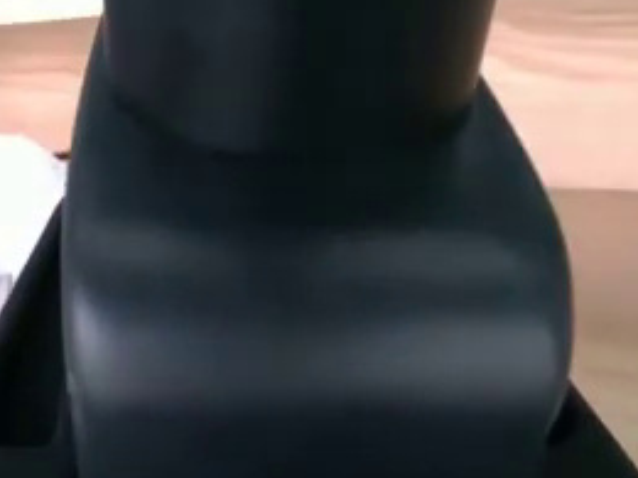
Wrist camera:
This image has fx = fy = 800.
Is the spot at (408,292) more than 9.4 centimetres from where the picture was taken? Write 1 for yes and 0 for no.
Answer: 0
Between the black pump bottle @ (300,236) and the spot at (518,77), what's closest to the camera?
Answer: the black pump bottle @ (300,236)
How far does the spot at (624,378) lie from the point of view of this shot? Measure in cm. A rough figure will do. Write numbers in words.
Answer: forty-two centimetres
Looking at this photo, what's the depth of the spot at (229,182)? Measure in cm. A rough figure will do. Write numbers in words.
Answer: six centimetres
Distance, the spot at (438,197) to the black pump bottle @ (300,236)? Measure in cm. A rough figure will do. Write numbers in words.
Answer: one centimetre
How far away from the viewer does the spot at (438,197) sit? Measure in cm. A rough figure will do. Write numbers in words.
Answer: seven centimetres
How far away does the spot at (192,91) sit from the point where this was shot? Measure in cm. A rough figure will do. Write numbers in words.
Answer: six centimetres
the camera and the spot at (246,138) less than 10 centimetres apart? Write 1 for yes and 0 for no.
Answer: 1
